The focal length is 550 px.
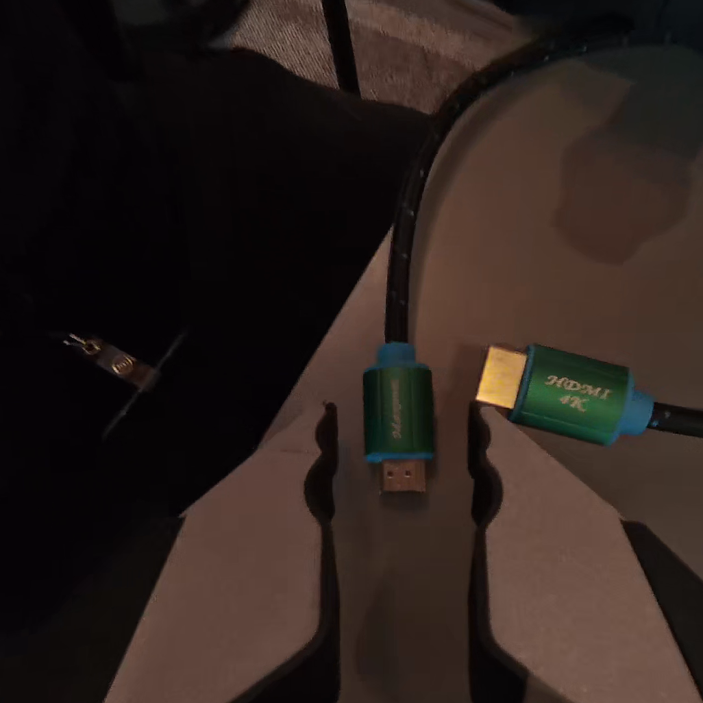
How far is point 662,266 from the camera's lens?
16.6cm

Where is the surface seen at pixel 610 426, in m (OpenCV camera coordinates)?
(0.063, 0.019, 0.127)

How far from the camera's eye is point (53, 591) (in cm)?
30.6

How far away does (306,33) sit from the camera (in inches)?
52.03

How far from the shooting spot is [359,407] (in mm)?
165

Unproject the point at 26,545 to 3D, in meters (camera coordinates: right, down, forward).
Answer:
(-0.180, 0.113, 0.313)

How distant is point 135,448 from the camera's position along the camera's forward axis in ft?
1.06

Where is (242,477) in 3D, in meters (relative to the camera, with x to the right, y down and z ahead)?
(-0.020, 0.025, 0.104)

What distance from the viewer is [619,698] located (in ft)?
0.18

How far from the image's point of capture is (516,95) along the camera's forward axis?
0.20 metres

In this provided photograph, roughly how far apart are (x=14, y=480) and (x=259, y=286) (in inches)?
6.93

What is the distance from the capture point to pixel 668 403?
0.482ft

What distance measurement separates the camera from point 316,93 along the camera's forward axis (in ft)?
1.46
